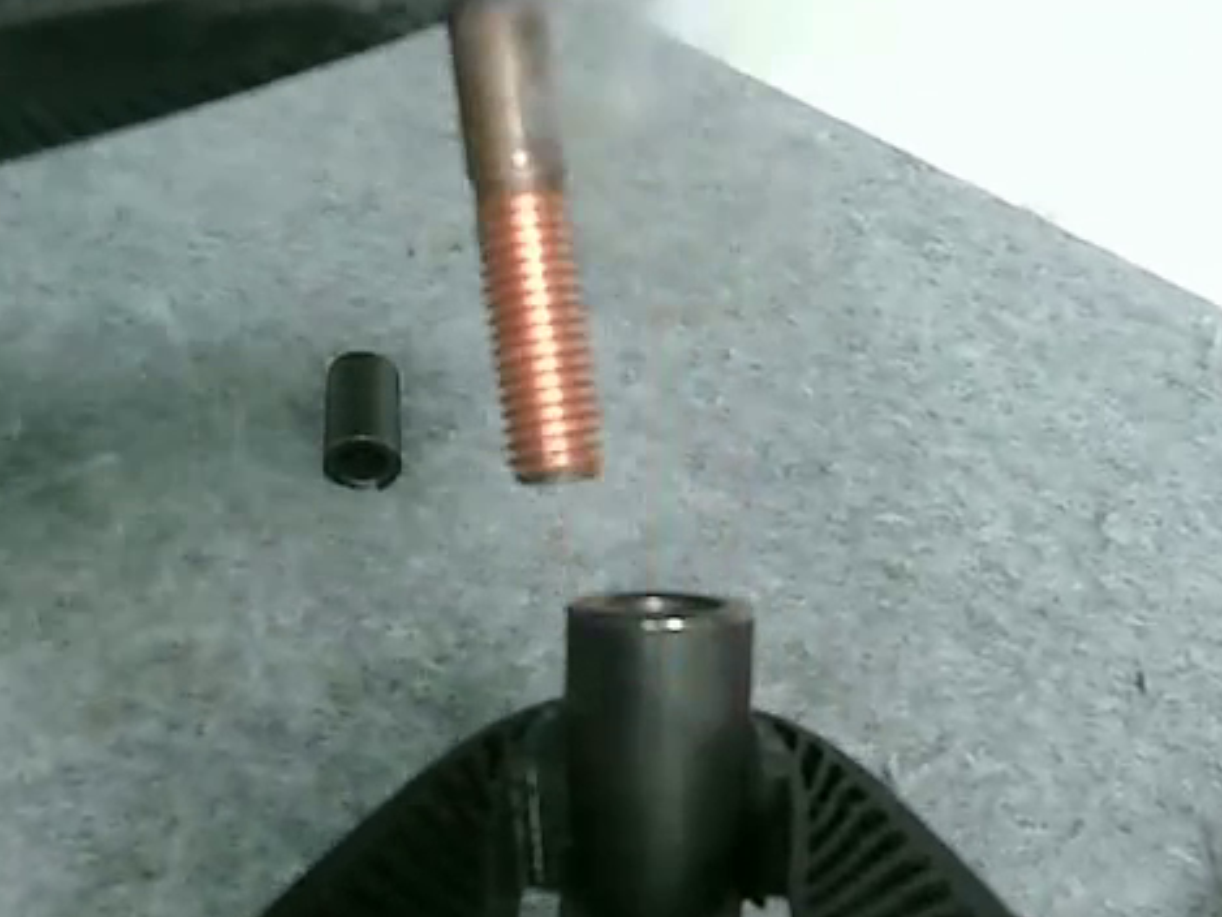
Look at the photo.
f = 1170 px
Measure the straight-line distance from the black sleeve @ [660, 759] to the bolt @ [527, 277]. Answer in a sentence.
The Euclidean distance from the black sleeve to the bolt measures 4.9cm.
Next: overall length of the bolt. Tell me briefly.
End to end, the bolt spans about 4.6cm.
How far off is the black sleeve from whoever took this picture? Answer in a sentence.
The picture puts the black sleeve at a depth of 11.6cm.
